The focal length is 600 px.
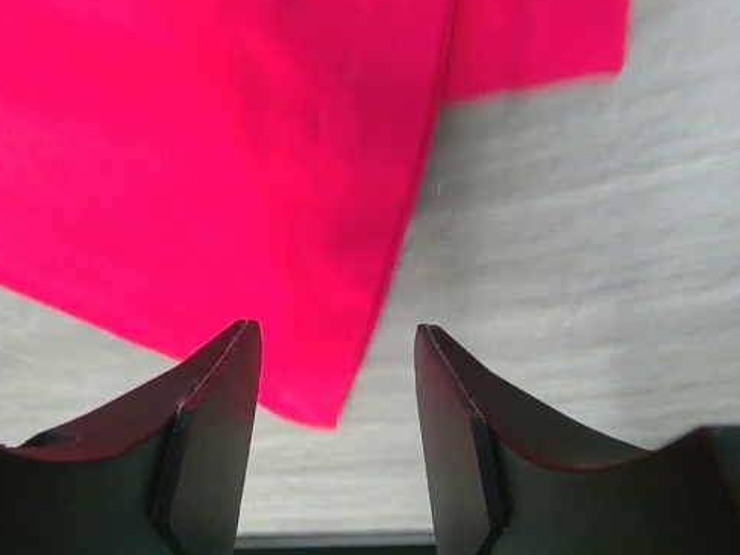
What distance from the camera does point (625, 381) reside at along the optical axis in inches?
6.89

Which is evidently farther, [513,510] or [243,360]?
[243,360]

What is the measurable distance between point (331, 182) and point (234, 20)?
0.156 feet

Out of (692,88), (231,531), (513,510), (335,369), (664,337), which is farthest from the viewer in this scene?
(335,369)

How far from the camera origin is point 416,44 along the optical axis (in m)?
0.14

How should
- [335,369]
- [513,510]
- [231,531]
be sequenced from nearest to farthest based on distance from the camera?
[513,510], [231,531], [335,369]

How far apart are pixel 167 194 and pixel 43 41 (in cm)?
5.3

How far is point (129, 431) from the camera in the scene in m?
0.08

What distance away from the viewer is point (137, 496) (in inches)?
2.53

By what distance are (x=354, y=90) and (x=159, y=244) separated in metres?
0.08

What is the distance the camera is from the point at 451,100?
14.8 centimetres

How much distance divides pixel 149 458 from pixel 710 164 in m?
0.14

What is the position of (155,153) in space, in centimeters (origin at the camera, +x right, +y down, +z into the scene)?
(-6.1, -3.5, 16.6)

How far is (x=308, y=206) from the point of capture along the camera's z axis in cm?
16.6

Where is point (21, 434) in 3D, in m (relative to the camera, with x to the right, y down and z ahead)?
(-0.141, 0.064, 0.234)

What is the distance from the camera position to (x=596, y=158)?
149 mm

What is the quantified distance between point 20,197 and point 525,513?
177 millimetres

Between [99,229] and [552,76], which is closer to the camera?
[552,76]

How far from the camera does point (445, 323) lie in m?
0.18

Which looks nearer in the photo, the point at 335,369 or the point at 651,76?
the point at 651,76

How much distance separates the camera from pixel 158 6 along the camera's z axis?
14.7cm

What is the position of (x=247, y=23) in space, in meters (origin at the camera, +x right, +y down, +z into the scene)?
(-0.030, -0.063, 0.145)

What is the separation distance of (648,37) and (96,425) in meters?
0.14
